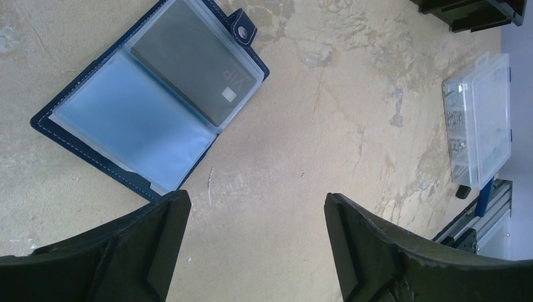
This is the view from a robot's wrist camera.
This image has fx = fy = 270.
Along the gripper's pointing direction, would the navy card holder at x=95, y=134 lie beyond a 10 centimeters advance? True or false?
Answer:
False
What forward advance puts the fingertips level with the grey card?
Answer:
About 10.8 centimeters
Tell me the sideways offset of the navy card holder relative to the end effector.
Answer:
Left: 10.9 centimeters
On which side, left or right, of the fingers is the grey card?
Answer:
Left
